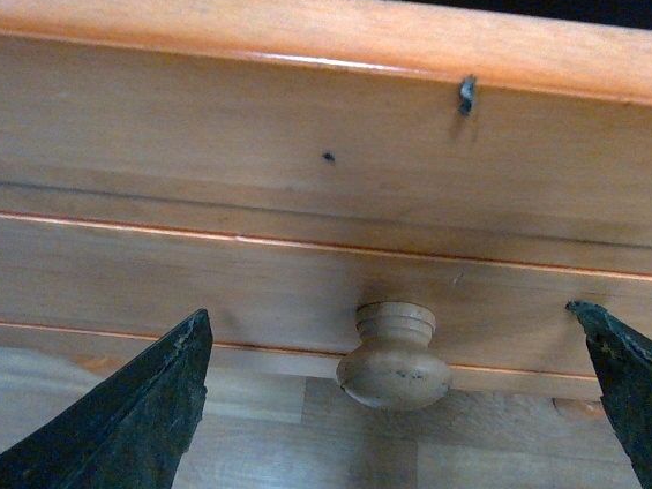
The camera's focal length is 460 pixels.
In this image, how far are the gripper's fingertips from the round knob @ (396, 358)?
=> 0.4 inches.
